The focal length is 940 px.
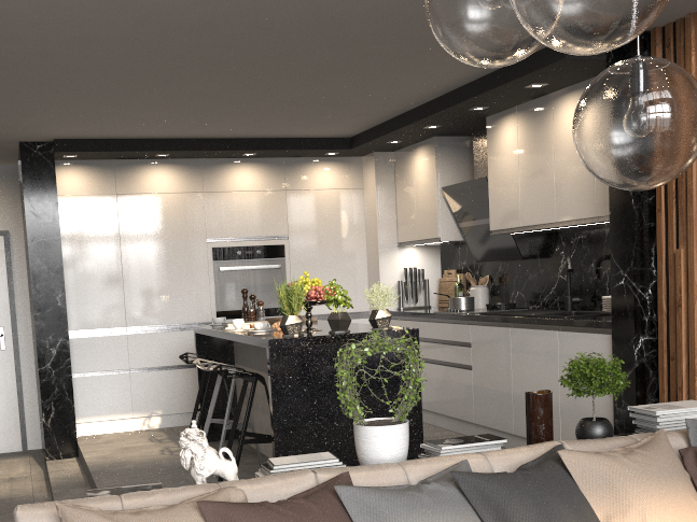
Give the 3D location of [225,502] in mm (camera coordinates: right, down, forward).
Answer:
(-379, 743, 2837)

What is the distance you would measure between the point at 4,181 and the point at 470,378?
4712 millimetres

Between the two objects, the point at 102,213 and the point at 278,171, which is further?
the point at 278,171

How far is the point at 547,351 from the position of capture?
5845mm

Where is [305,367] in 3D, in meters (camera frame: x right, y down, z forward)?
(-0.24, 0.59, 5.21)

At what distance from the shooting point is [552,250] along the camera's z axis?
6.89 metres

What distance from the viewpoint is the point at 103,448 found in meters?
7.17

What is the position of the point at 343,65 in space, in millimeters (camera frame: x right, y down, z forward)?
(-33, -1082, 5436)

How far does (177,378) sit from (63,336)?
3.59 feet

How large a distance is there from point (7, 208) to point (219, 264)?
2.12 meters

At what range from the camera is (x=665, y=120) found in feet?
5.50

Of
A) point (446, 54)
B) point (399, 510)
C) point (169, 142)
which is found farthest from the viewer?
point (169, 142)

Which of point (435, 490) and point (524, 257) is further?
point (524, 257)

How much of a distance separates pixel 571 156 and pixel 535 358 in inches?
49.7

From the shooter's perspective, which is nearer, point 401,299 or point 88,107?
point 88,107

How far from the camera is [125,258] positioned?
7.99m

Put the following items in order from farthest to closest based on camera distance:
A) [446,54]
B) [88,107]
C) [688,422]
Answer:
[88,107], [446,54], [688,422]

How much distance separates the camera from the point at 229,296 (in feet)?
27.1

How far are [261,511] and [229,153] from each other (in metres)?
5.56

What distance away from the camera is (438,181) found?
25.3ft

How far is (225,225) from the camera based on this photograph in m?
8.29

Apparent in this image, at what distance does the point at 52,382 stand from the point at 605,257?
14.2 ft

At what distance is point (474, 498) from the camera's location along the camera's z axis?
3.03 meters
